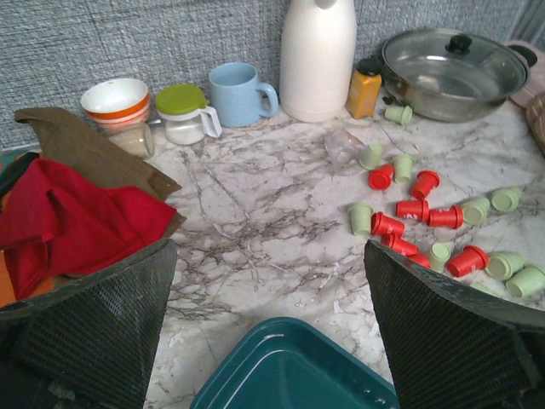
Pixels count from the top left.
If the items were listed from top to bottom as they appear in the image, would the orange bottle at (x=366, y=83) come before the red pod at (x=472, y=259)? Yes
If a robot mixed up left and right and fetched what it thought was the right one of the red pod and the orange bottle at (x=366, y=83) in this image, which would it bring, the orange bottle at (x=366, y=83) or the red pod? The orange bottle
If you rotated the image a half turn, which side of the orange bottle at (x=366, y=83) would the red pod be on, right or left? Left
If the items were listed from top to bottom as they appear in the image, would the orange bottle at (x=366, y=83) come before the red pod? Yes
